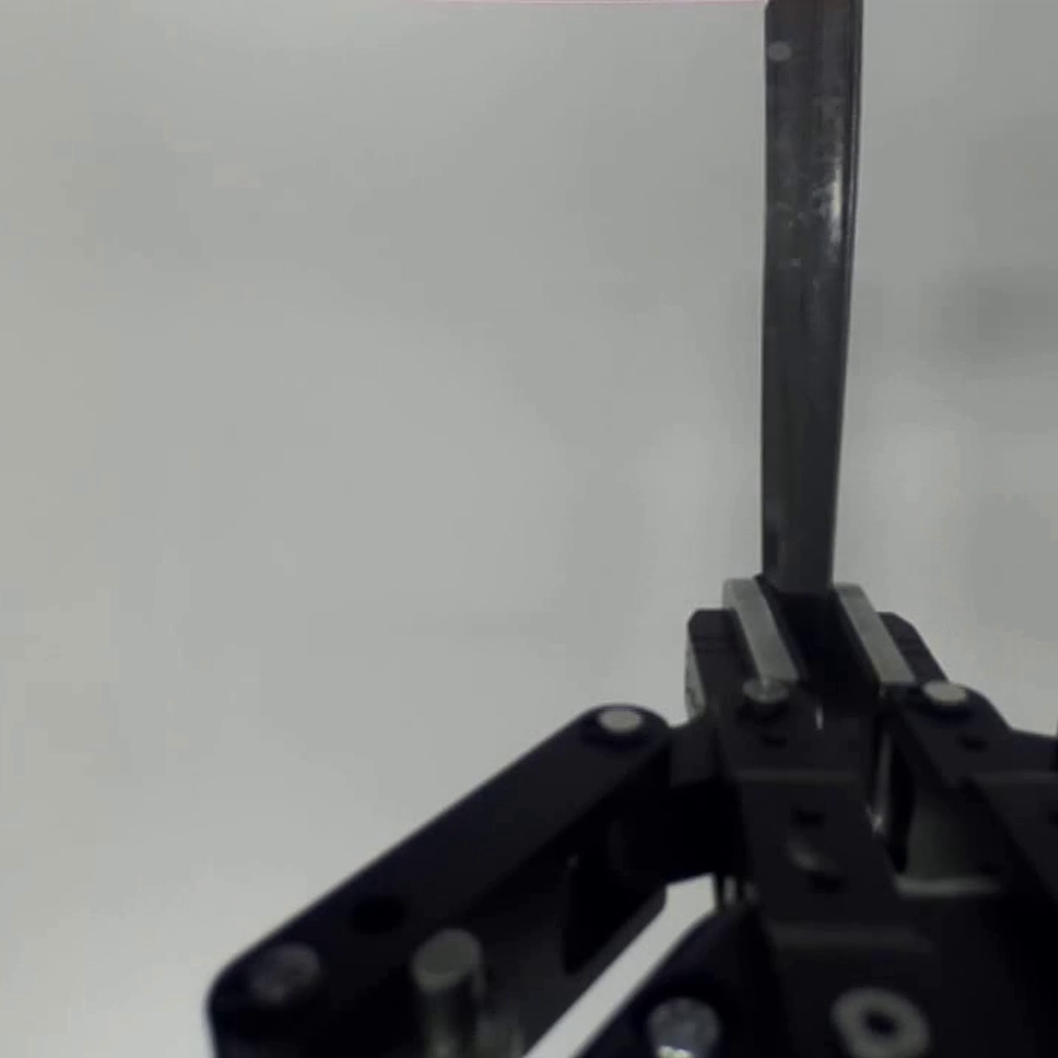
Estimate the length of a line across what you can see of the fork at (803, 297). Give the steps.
Actual span ≈ 1.3 cm
Endpoints: (763, 297), (850, 298)
Span in the image = √((850 - 763)² + (298 - 297)²) = 87 px
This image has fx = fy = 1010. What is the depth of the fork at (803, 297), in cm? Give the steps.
Distance = focal length · actual span / span in the image = 1010 · 1.3 / 87 = 15.1 cm
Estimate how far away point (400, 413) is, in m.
0.250
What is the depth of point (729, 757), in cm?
11.1
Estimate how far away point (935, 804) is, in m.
0.112
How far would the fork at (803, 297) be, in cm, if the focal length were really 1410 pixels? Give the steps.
Distance = focal length · actual span / span in the image = 1410 · 1.3 / 87 = 21.1 cm
